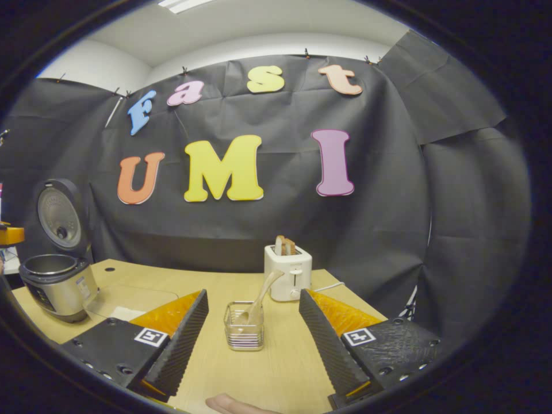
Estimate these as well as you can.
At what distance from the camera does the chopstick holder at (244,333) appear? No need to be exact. 25 centimetres
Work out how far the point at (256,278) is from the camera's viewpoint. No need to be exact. 71 centimetres
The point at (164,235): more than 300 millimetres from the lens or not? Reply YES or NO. YES
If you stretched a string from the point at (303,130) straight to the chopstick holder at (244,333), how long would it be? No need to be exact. 80 centimetres
